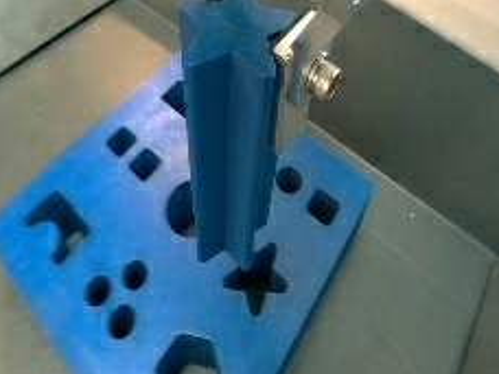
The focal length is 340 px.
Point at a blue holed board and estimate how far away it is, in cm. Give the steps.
Position in the image: (99, 248)
Edges: (36, 180), (293, 343)
Span in the image = √((293 - 36)² + (343 - 180)²) = 304 px
Physical span ≈ 23.1 cm
Depth = focal length × physical span / span in the image = 340 × 23.1 / 304 = 25.8 cm
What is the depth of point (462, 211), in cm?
31.6
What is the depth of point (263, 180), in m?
0.156
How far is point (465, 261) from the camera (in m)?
0.309
